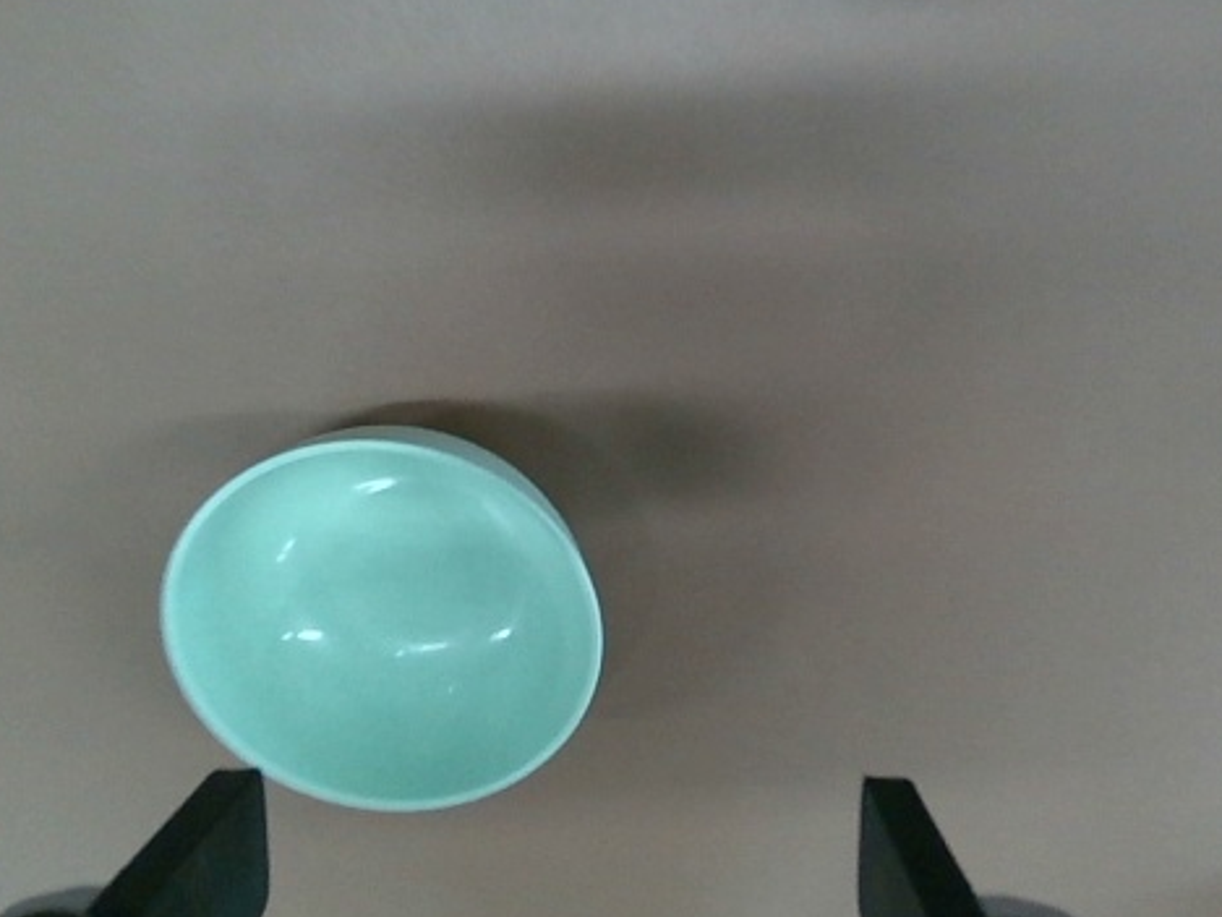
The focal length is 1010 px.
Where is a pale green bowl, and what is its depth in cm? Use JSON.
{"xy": [385, 623], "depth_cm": 35.7}
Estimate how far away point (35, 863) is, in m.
0.411
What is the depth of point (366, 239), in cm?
31.5
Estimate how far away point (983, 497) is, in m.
0.353
